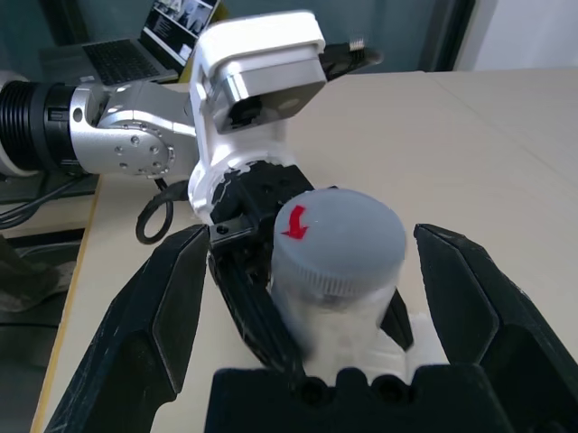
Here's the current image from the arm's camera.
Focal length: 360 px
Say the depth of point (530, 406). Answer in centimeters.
Roughly 7.0 cm
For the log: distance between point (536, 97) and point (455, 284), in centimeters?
Roughly 78.5 cm
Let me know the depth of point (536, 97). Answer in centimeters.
Roughly 68.6 cm
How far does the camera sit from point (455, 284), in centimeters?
Roughly 9.5 cm
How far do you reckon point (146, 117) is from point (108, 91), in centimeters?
Roughly 4.9 cm
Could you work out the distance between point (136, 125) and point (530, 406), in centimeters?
Roughly 22.5 cm
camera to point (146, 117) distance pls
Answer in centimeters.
Roughly 21.8 cm
